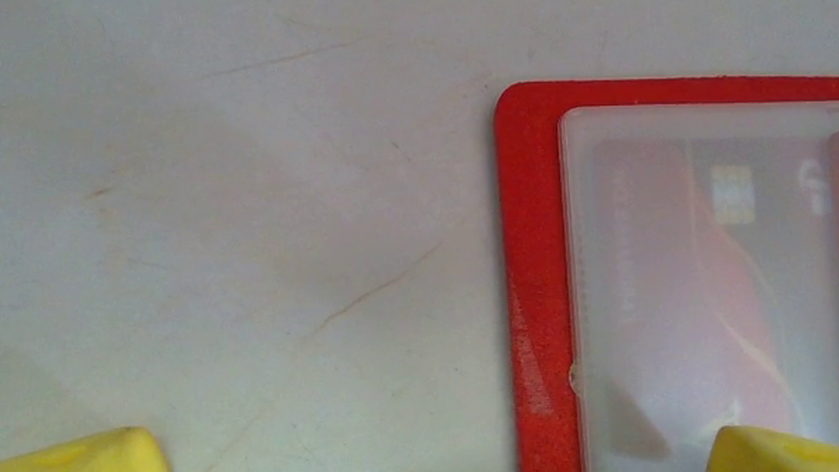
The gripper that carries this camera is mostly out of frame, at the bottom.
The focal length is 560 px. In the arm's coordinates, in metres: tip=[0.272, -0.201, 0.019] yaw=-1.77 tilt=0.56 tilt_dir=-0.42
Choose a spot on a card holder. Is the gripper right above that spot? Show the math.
Card holder: pixel (532, 337)
Going straight down, the gripper lands at: (425, 450)
Gap right in the picture ≈ 0.020 m
Gap up in the picture ≈ 0.019 m
Picture right, in the arm's axes = (cos(yaw), sin(yaw)) = (cos(-1.77), sin(-1.77)) = (-0.198, -0.980)
Picture up, in the arm's axes = (-sin(yaw), cos(yaw)) = (0.980, -0.198)
Move = gap right × picture right + gap up × picture up = 0.020 × (-0.198, -0.980) + 0.019 × (0.980, -0.198) = (0.015, -0.023) m
New position = tip + move = (0.272, -0.201) + (0.015, -0.023) = (0.287, -0.224) m
Length of the move = √(0.015² + (-0.023)²) = 0.027 m
Lined up (within 0.02 m)? 0.027 ≥ 0.02, so no
